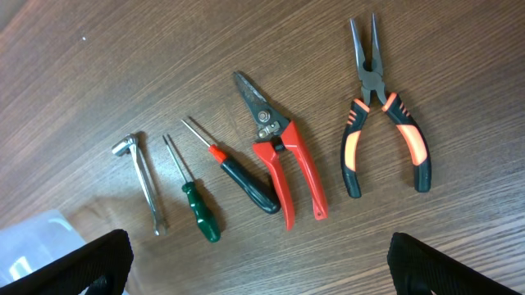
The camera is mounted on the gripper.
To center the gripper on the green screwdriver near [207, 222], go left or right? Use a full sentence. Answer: To line up with the green screwdriver near [207, 222], the gripper must shift left.
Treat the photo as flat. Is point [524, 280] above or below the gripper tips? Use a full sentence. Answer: Point [524, 280] appears below the gripper tips in the photo.
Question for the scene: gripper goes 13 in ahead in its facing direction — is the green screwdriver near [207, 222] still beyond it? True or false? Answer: False
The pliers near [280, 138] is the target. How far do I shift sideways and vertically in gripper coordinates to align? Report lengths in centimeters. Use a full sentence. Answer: The sideways and vertical offset from the gripper's axis to the pliers near [280, 138] is 1.9 cm right and 3.3 cm down.
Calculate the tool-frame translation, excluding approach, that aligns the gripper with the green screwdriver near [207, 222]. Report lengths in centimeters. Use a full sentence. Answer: The alignment correction needed for the green screwdriver near [207, 222] in the gripper frame is 5.9 cm left and 12.7 cm down.
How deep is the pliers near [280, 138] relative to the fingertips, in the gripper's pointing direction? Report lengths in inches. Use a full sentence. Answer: The gripper's remaining advance to be level with the pliers near [280, 138] is 7.0 in.
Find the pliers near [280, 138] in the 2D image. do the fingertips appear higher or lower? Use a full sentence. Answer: In the 2D image, the fingertips appear lower than the pliers near [280, 138].
